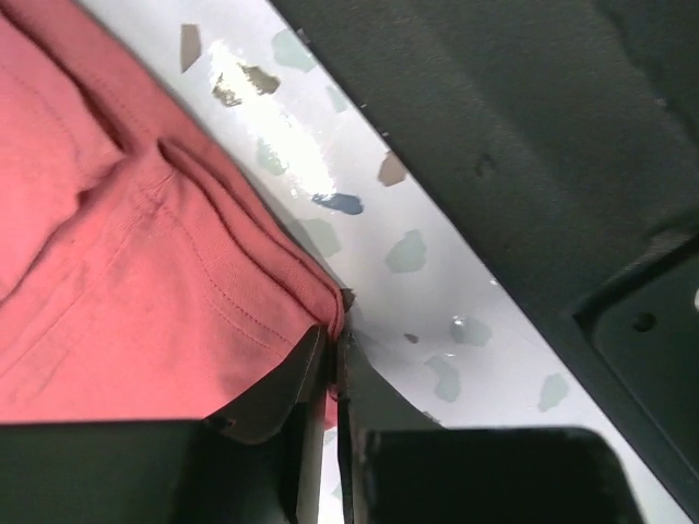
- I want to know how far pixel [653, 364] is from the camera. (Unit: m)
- 0.130 m
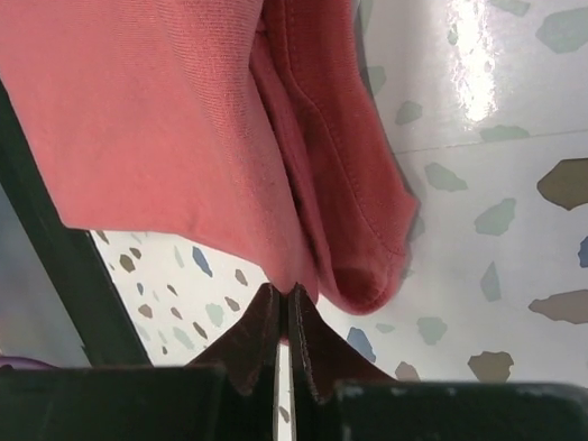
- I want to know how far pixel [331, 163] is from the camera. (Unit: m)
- 0.153 m
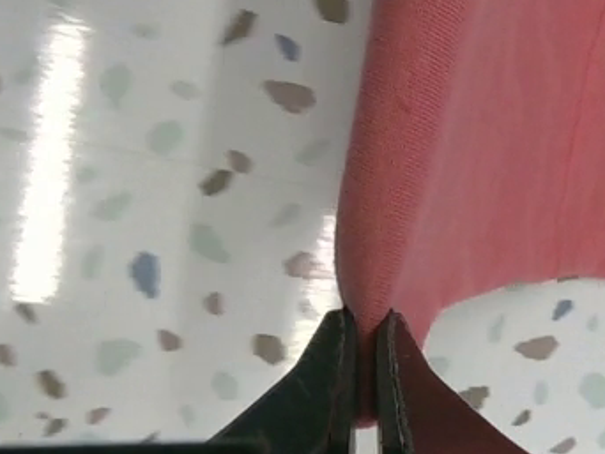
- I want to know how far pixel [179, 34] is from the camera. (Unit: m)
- 0.278 m
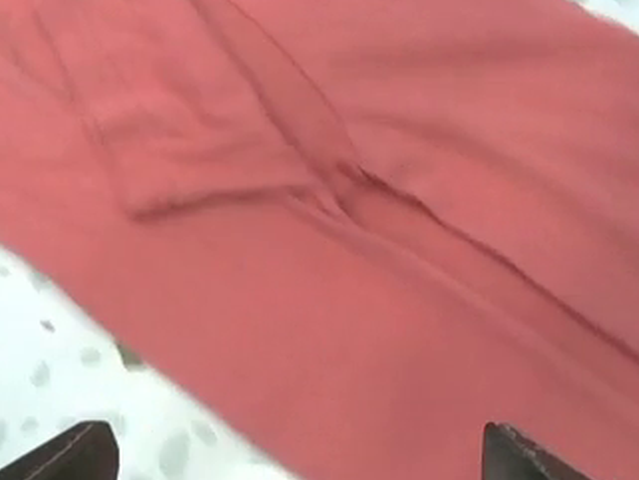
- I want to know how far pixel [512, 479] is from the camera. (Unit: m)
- 0.123 m
